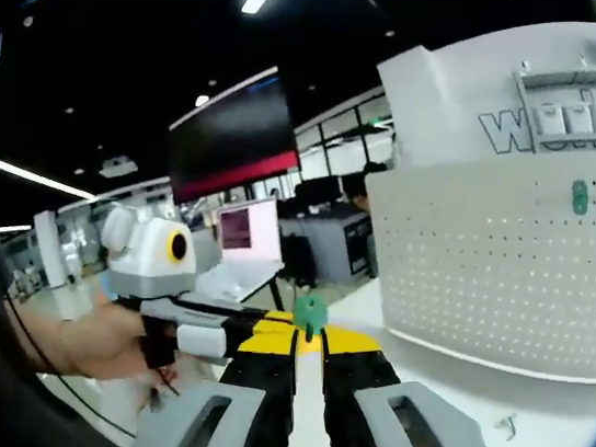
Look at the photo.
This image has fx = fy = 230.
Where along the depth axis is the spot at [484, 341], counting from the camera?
Depth: 10.8 in.
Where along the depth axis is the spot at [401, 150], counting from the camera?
Depth: 100.0 in.
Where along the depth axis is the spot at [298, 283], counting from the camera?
Depth: 109.5 in.
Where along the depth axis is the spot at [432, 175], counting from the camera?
Depth: 12.5 in.
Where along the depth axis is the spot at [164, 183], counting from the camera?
Depth: 193.9 in.
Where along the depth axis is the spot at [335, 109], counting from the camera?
Depth: 162.1 in.
